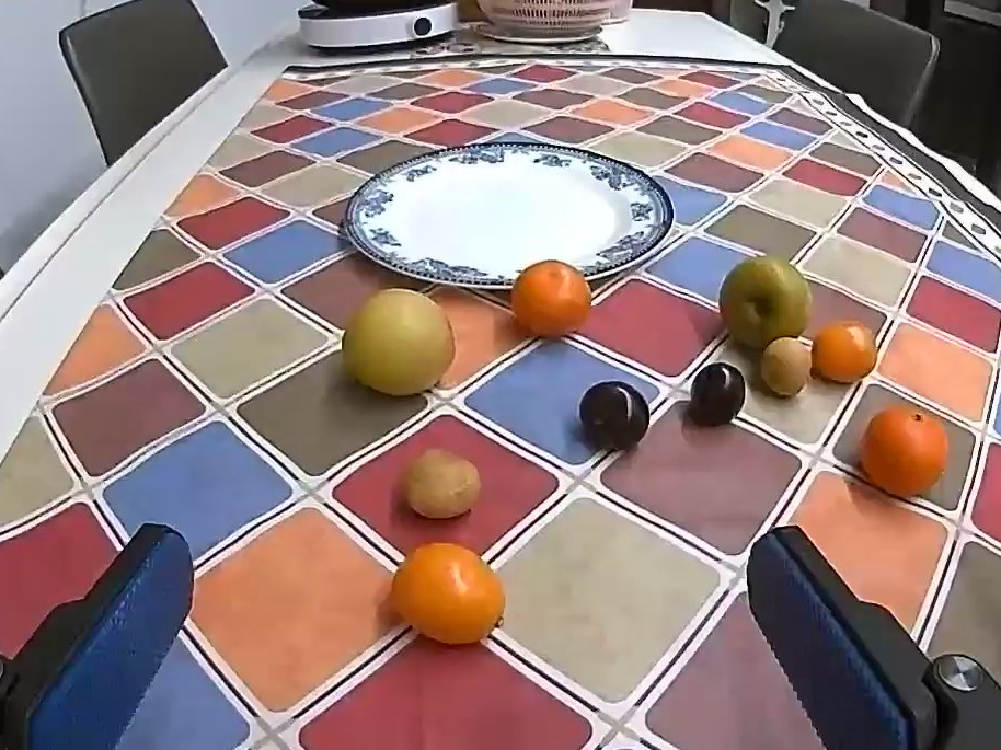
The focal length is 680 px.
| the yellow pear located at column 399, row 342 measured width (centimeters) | 5 |
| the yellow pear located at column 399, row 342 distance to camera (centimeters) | 29 |
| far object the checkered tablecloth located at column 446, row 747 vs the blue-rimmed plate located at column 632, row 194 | blue-rimmed plate |
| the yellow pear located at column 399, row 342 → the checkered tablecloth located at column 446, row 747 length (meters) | 0.17 |
